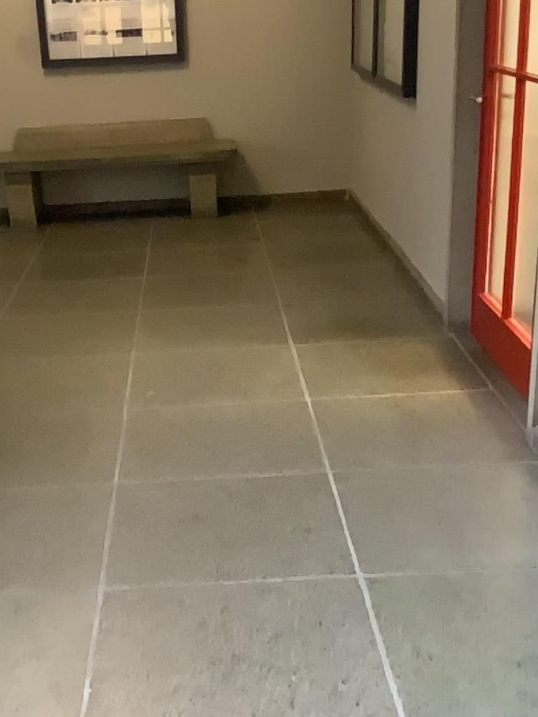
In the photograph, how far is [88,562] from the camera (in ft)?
10.1

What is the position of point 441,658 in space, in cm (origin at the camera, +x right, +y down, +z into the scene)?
(40, 69, 260)

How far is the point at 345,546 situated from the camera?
3.15m

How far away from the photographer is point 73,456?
3.79 meters

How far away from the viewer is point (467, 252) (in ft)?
14.6

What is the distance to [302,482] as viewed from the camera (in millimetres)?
3561

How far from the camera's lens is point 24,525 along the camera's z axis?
3302mm

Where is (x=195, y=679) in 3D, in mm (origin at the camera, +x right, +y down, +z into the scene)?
(-166, 732, 2544)

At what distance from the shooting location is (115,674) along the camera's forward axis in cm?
257

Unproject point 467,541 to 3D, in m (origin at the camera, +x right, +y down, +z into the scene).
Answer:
(0.55, 0.51, 3.15)

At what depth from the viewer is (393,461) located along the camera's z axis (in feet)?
12.1

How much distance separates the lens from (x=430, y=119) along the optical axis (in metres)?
4.97
